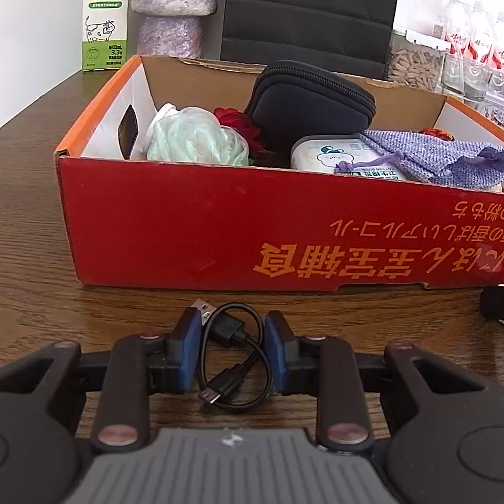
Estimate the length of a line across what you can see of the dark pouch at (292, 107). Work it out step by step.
Actual span ≈ 7.0 cm
Edges: (251, 93), (360, 132)
Span in pixels = √((360 − 251)² + (132 − 93)²) = 116 px
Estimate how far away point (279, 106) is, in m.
0.224
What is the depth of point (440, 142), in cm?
19.9
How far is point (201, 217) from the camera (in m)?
0.162
